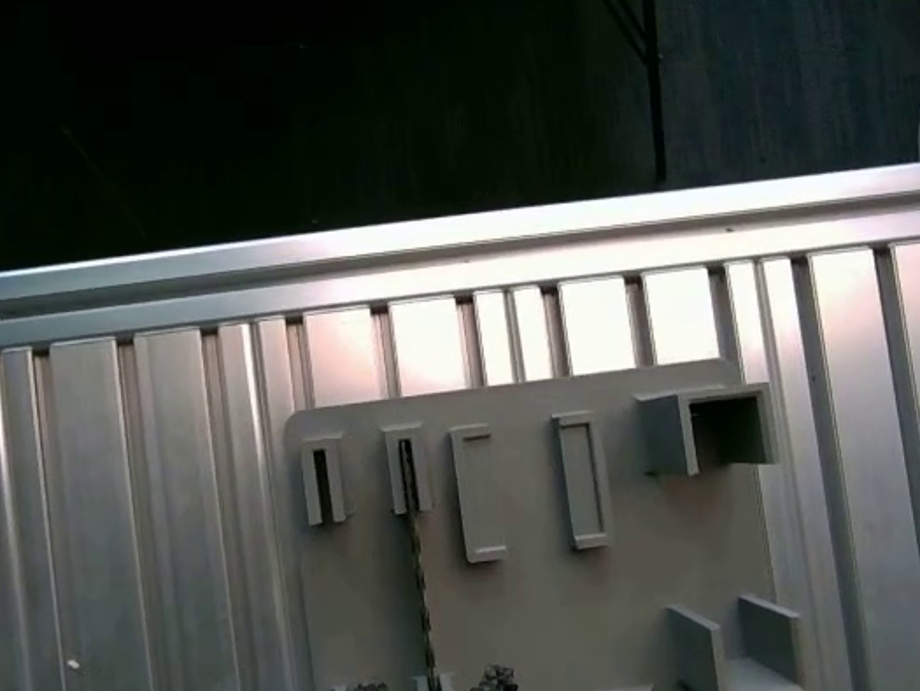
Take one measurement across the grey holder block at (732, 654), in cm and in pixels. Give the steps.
Physical span ~ 4.7 cm
Edges: (677, 661), (797, 646)
Span in pixels = sqrt((797 - 677)**2 + (661 - 646)**2) = 121 px
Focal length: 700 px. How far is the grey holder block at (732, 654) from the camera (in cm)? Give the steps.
Distance from the camera = focal length * physical span / span in pixels = 700 * 4.7 / 121 = 27.2 cm
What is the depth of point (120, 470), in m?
0.32
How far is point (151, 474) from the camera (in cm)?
31.8
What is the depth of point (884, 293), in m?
0.33
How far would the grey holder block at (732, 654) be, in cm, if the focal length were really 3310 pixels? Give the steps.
Distance from the camera = focal length * physical span / span in pixels = 3310 * 4.7 / 121 = 128.6 cm
